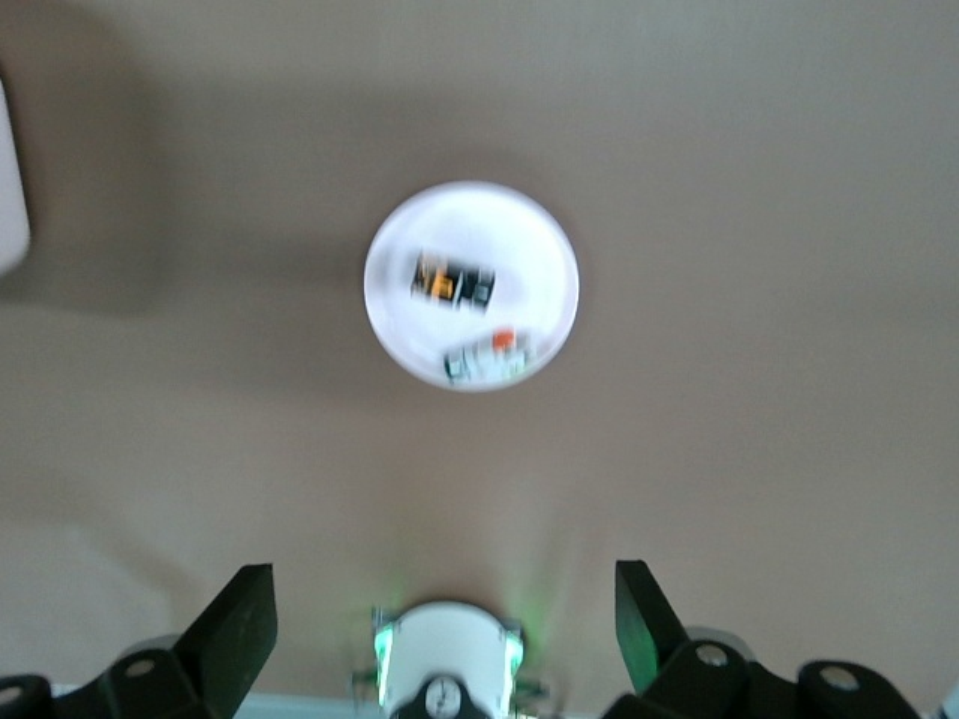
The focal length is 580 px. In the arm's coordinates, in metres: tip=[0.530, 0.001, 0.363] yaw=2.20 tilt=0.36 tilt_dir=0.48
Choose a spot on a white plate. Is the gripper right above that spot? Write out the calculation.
White plate: at (471, 223)
Where the gripper would land: (488, 235)
Gap right in the picture ~ -0.014 m
Gap up in the picture ~ 0.009 m
Picture right, in the arm's axes = (cos(yaw), sin(yaw)) = (cos(2.20), sin(2.20)) = (-0.589, 0.808)
Picture up, in the arm's axes = (-sin(yaw), cos(yaw)) = (-0.808, -0.589)
Move = gap right * picture right + gap up * picture up = -0.014 * (-0.589, 0.808) + 0.009 * (-0.808, -0.589) = (0.001, -0.017) m
Target = tip + move = (0.530, 0.001) + (0.001, -0.017) = (0.531, -0.016) m
Length of the move = sqrt(0.001**2 + (-0.017)**2) = 0.017 m
Lined up (within 0.02 m)? 0.017 < 0.02, so yes
